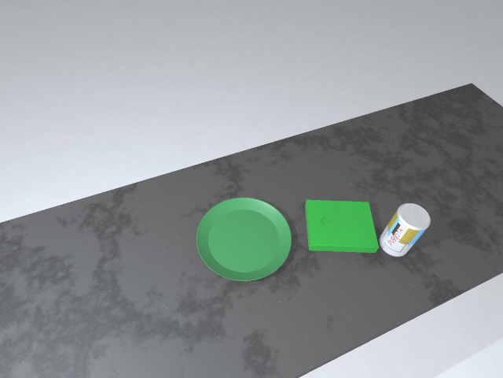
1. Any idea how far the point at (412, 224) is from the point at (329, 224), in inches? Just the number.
6.9
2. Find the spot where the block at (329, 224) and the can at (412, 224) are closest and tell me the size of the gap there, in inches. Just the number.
0.5
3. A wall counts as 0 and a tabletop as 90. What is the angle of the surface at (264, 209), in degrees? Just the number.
60
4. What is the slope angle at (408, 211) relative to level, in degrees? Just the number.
0
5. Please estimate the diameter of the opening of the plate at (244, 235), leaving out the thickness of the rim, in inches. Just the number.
8.2
